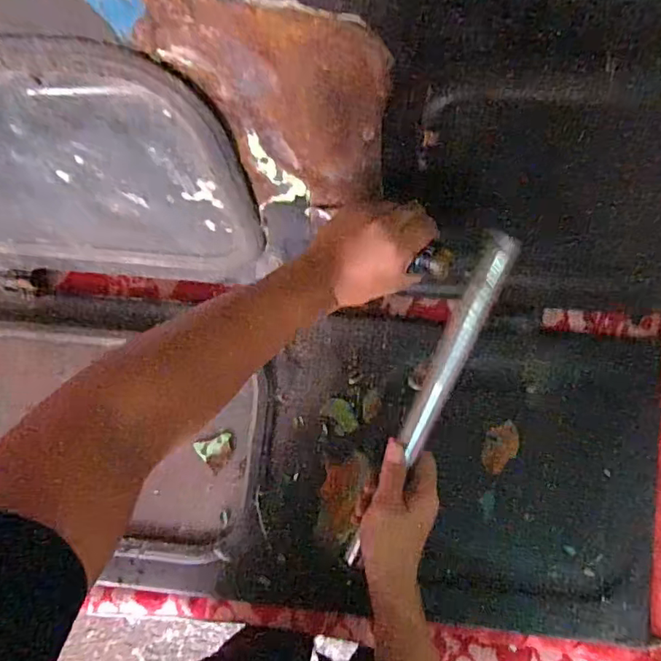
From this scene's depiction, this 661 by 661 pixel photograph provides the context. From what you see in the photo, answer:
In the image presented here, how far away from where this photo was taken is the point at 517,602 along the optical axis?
0.566m

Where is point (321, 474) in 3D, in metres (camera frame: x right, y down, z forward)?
(-0.009, 0.178, 0.625)

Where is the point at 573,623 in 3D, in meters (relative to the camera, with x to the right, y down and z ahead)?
(0.280, 0.337, 0.545)

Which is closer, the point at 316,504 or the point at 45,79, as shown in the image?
the point at 45,79

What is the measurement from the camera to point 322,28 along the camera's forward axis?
1.221ft

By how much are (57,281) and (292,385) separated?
350mm

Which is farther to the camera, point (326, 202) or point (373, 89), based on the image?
point (326, 202)

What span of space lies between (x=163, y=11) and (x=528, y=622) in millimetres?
654

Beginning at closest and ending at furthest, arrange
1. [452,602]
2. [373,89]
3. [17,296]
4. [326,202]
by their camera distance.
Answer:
1. [373,89]
2. [326,202]
3. [452,602]
4. [17,296]

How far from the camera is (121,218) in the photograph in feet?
1.896

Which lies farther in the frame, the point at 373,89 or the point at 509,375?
the point at 509,375

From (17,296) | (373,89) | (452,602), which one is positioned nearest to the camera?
(373,89)

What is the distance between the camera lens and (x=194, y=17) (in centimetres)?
37.8

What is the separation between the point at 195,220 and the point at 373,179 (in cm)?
19.5

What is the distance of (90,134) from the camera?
485 millimetres

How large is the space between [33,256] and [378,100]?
0.480 m

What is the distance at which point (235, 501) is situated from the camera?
624mm

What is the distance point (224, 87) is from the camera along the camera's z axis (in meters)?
0.423

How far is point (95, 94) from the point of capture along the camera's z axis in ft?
1.456

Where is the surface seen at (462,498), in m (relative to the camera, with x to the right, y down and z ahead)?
(0.163, 0.208, 0.614)

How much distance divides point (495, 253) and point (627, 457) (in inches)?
12.77

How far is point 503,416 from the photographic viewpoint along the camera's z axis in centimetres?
61.3

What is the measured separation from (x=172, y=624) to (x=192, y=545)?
0.805m
